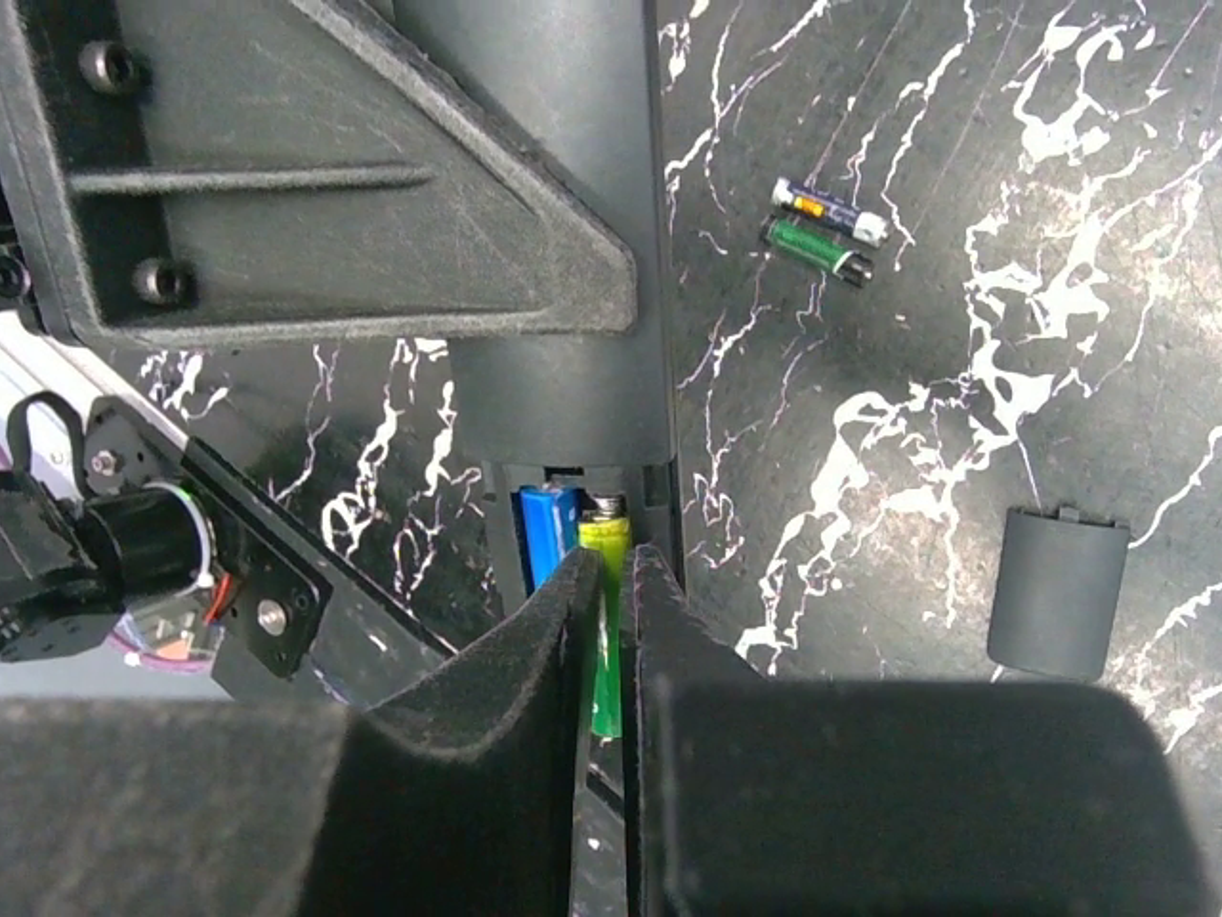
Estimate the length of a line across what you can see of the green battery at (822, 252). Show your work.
True size ≈ 4.3 cm
Edges: (764, 225), (871, 276)
Apparent size = √((871 − 764)² + (276 − 225)²) = 119 px
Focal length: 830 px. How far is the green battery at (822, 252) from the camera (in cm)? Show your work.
Distance = focal length × true size ÷ apparent size = 830 × 4.3 ÷ 119 = 30.0 cm
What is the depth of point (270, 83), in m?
0.116
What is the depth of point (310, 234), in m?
0.124
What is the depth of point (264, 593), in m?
0.456
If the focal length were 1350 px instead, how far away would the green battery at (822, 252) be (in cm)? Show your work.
Distance = focal length × true size ÷ apparent size = 1350 × 4.3 ÷ 119 = 48.8 cm
